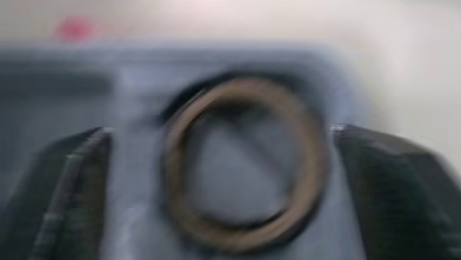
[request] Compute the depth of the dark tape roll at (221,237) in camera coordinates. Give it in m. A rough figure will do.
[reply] 0.11 m
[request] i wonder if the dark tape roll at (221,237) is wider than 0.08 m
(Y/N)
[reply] N
